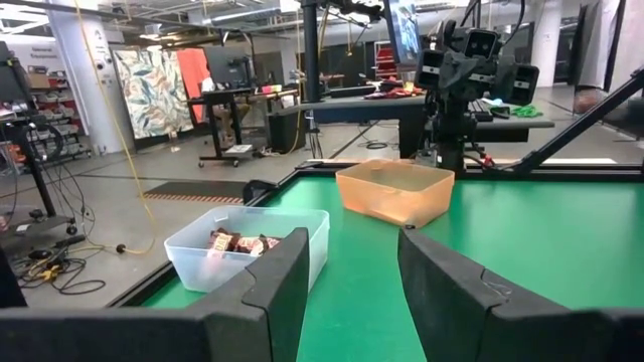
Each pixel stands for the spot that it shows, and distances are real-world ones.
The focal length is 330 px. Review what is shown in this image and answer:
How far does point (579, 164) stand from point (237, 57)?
4.162 meters

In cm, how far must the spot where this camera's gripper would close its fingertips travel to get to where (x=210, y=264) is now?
30.9

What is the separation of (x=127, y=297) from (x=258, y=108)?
5092 mm

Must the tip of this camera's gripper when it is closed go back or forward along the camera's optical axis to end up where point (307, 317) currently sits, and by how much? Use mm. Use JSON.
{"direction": "forward", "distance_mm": 237}

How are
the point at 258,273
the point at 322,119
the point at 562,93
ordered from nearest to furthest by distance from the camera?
the point at 258,273 < the point at 322,119 < the point at 562,93

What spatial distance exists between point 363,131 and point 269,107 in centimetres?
148.4

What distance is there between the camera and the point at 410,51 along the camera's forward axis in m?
1.052

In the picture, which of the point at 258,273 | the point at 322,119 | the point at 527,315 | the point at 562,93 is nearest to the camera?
the point at 527,315

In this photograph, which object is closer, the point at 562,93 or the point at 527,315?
the point at 527,315

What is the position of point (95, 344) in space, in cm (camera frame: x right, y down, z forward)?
(-2.6, 1.8, 3.6)

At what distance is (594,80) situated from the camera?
4.779 m

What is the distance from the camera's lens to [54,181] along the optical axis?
393.5 cm

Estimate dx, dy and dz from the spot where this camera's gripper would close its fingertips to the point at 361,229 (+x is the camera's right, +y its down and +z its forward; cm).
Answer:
(4.9, 5.4, 41.6)

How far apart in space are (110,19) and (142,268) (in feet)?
15.421

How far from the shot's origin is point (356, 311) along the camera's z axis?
34.9 centimetres

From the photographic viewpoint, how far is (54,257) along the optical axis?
230.9 centimetres

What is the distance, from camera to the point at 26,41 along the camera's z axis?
448.7 centimetres

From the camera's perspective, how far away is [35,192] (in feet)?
11.225

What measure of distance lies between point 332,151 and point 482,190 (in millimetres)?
3582

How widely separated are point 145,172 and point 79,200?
1039 millimetres

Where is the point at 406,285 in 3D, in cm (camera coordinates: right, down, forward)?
(2.4, 3.0, 9.7)

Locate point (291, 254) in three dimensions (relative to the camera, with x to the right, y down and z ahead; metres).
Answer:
(-0.009, 0.018, 0.083)

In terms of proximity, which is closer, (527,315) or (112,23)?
(527,315)

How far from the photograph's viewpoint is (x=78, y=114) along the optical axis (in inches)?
190.66

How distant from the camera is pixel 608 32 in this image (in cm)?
448.1

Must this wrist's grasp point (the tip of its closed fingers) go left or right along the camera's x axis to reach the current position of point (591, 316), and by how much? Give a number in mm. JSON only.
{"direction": "right", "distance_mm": 21}

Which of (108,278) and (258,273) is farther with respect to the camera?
(108,278)
